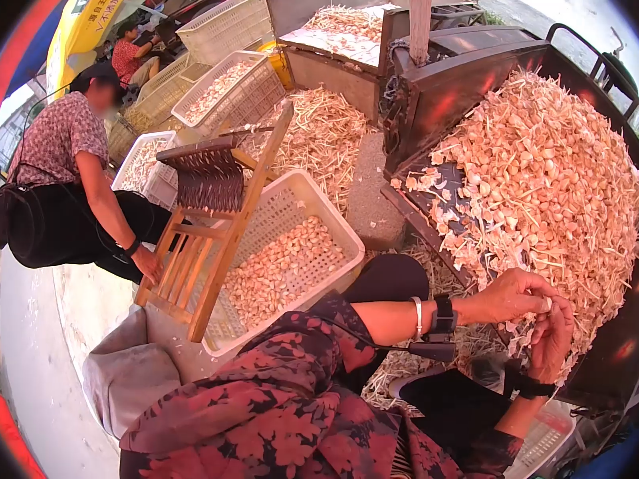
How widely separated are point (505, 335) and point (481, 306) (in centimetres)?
19.2

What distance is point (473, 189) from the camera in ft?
1.391

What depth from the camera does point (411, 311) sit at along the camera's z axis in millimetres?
287

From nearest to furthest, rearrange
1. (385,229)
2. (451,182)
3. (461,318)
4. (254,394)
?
(254,394) < (461,318) < (451,182) < (385,229)

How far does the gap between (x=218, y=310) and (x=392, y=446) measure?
0.668 meters

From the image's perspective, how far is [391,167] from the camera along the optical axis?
43.6 centimetres

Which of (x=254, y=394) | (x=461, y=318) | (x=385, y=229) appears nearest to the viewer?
(x=254, y=394)

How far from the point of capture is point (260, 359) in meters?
0.201

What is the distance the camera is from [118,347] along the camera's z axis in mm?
615

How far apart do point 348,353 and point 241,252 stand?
2.049 feet

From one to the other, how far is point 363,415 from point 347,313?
0.132 metres

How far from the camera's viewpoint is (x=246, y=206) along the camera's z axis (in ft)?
2.062

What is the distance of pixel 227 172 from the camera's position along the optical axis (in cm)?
60.5

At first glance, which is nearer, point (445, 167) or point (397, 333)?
point (397, 333)

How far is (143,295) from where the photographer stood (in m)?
0.573

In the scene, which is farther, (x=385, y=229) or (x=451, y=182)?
(x=385, y=229)

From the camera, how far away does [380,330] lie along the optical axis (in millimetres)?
291

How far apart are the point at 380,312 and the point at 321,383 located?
11.6 cm

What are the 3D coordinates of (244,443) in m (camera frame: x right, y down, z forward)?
(-0.041, 0.110, 0.095)

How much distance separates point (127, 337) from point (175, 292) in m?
0.402

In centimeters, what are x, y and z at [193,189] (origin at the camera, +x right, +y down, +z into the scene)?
(-38.7, -15.4, 67.7)

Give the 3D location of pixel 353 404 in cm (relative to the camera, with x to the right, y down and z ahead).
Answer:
(3.7, 18.4, 23.0)

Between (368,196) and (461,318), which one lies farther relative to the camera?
(368,196)
